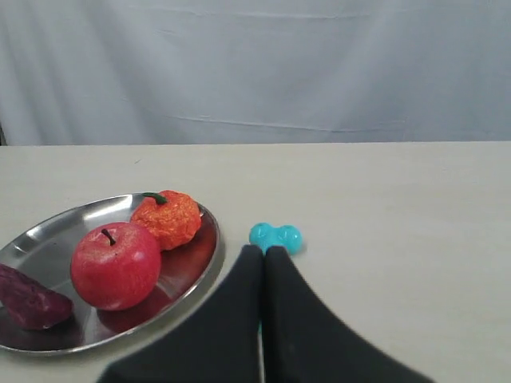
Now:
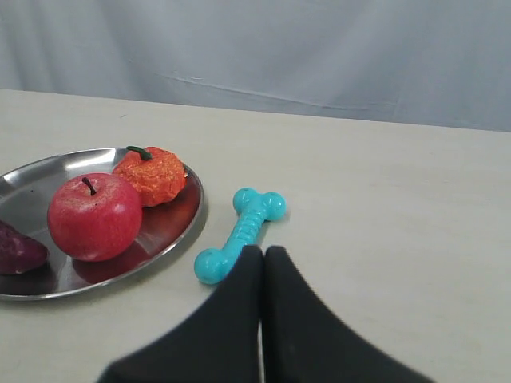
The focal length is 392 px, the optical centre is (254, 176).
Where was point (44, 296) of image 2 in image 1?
[71, 350]
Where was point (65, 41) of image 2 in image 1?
[79, 94]
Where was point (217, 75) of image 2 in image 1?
[225, 111]
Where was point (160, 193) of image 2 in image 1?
[177, 236]
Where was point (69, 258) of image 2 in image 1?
[93, 309]
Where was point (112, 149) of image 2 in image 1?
[129, 195]
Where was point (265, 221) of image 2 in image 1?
hidden
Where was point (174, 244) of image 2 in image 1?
[195, 285]
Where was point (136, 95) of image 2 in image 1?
[149, 138]
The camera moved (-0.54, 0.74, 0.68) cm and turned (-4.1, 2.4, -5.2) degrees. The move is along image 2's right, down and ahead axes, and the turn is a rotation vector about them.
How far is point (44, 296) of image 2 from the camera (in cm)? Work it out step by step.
In image 1: (71, 350)
Lens distortion: small
With the camera's turn undone = (71, 350) rotated by (4.1, -2.4, 5.2) degrees = (42, 303)
Shift in y = 303 - 296 = 7 px, too small to triangulate
Estimated depth ≈ 32.7 cm
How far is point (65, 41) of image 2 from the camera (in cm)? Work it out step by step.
In image 1: (79, 94)
Lens distortion: small
With the camera's turn undone = (79, 94) rotated by (4.1, -2.4, 5.2) degrees = (65, 45)
Shift in y = 45 - 41 = 4 px, too small to triangulate
Estimated depth ≈ 104.5 cm
